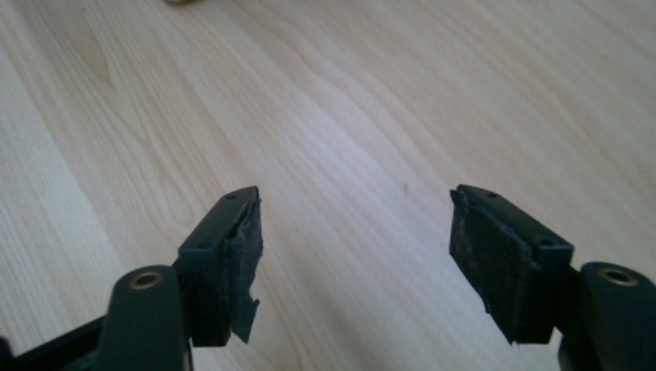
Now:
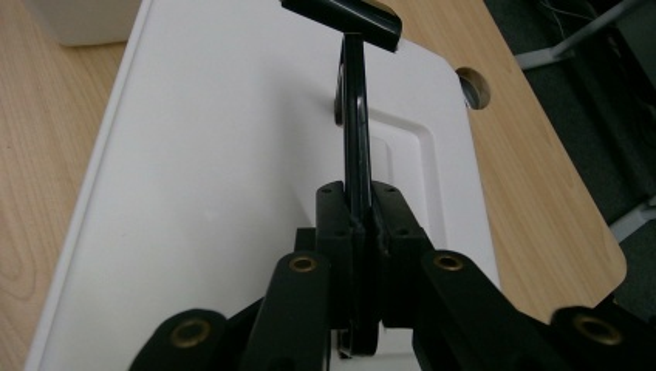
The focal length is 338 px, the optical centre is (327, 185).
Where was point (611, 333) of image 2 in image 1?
on the gripper
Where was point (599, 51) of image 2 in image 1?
out of view
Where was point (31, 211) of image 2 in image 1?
[186, 156]
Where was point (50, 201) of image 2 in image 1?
[201, 144]
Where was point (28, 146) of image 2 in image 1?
[167, 97]
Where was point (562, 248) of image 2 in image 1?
out of view
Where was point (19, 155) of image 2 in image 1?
[161, 106]
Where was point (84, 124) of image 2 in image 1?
[212, 67]
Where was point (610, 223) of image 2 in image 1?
out of view
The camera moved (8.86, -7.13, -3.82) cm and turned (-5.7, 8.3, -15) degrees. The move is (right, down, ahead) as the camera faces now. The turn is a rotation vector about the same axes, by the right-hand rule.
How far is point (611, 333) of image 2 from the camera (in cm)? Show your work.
In image 1: it moves with the camera, so can't triangulate
Estimated depth ≈ 5.3 cm
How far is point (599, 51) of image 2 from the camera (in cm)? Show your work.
In image 1: out of view, so can't triangulate
Estimated depth ≈ 160.3 cm
